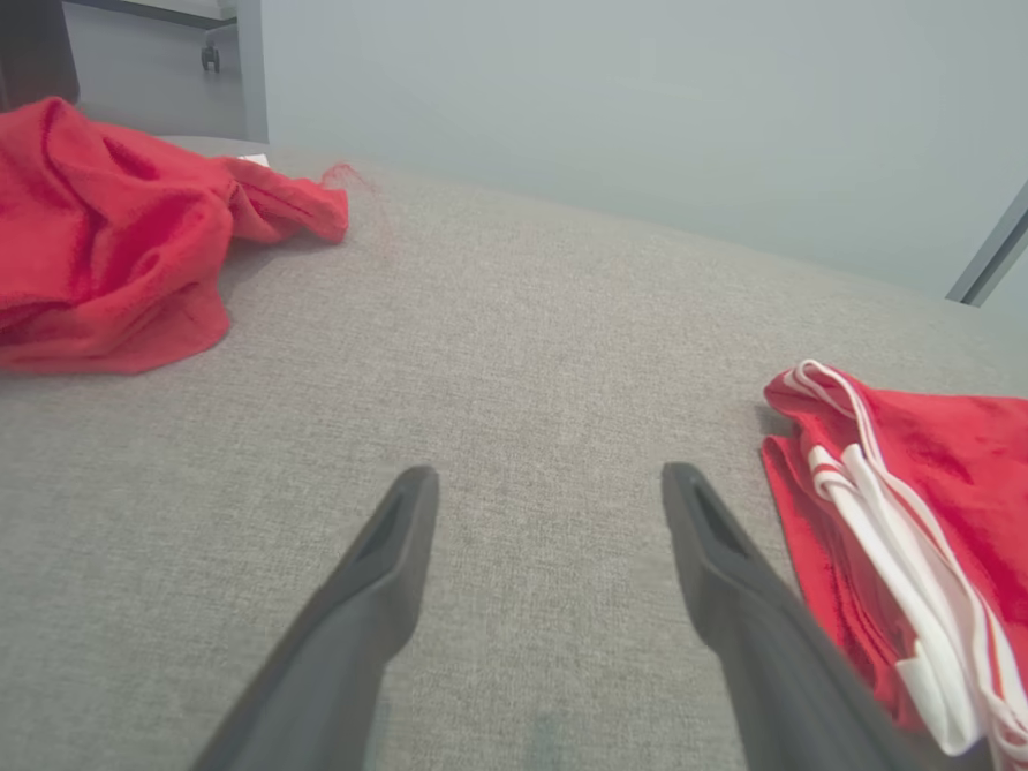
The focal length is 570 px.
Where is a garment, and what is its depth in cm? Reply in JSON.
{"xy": [30, 232], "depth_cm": 18.1}
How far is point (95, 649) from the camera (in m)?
0.144
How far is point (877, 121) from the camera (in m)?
0.669
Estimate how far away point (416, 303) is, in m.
0.276
